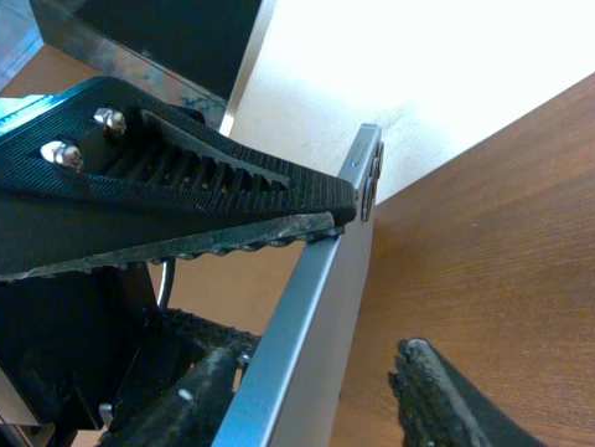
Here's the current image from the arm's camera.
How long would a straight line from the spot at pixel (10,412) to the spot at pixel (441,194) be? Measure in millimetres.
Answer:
624 millimetres
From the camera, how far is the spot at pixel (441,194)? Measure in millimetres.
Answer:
639 millimetres
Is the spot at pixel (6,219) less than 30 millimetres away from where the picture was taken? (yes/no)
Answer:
no
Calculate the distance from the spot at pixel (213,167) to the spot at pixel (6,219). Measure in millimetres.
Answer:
44 millimetres
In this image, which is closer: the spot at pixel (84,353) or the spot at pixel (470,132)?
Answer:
the spot at pixel (84,353)
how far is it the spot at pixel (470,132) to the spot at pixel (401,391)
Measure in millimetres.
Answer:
597 millimetres
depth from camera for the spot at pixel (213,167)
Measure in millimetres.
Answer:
101 millimetres
